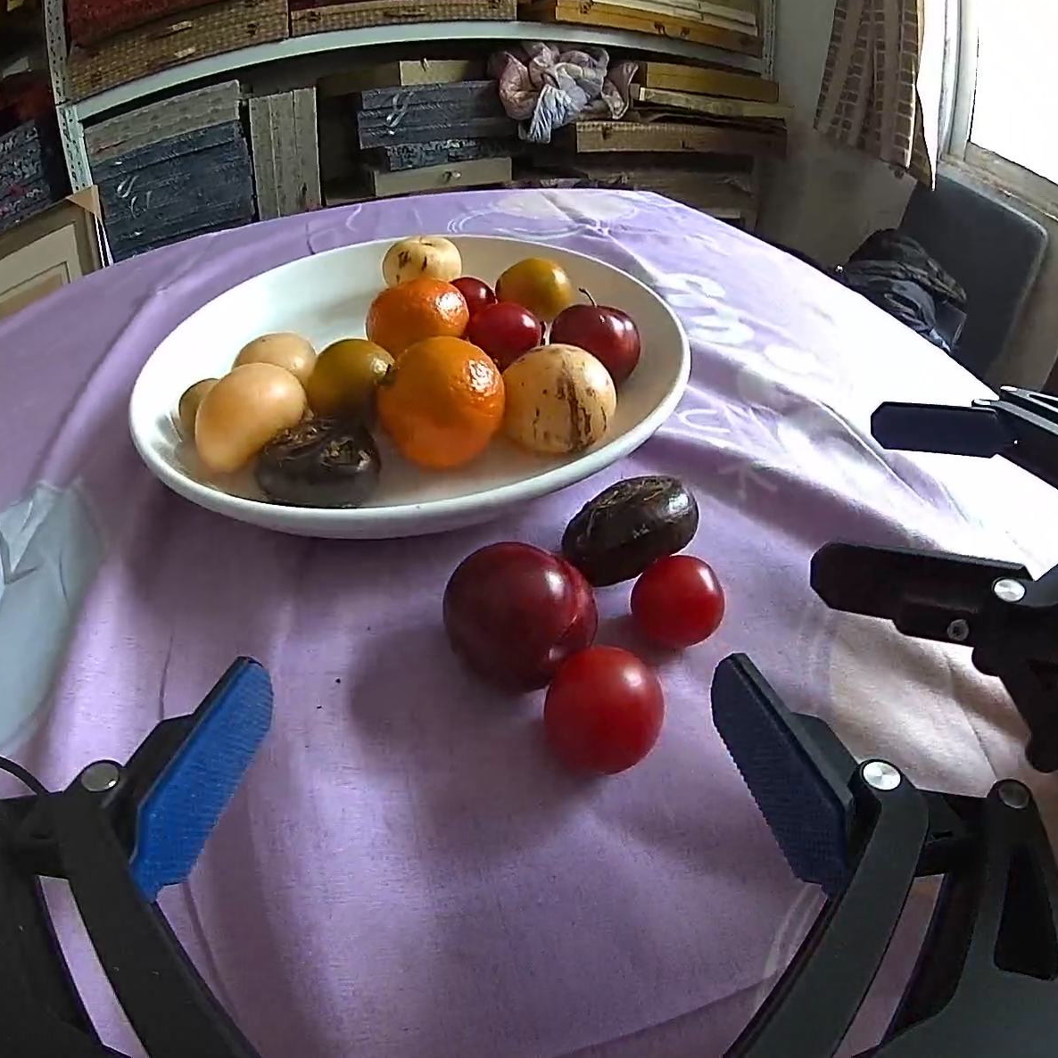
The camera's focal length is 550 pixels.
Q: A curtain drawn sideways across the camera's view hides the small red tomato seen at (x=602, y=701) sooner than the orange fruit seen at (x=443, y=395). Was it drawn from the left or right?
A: right
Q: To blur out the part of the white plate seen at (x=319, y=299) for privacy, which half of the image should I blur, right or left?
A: left
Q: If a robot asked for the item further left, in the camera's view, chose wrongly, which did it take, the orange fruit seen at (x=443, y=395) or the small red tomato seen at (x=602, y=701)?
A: the small red tomato
